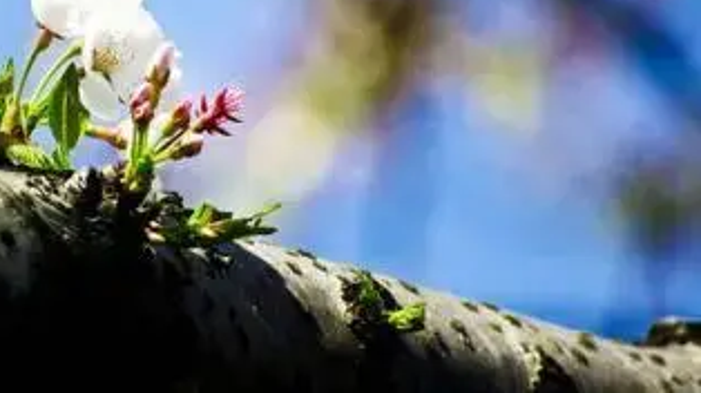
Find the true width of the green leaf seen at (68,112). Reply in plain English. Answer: From the image, the width of the green leaf seen at (68,112) is estimated at 0.4 in.
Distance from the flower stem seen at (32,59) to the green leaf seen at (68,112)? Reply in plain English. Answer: The straight-line distance between the green leaf seen at (68,112) and the flower stem seen at (32,59) is 1.0 in.
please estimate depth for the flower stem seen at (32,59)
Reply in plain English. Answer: Seen from the camera, the flower stem seen at (32,59) lies at a depth of 26.6 in.
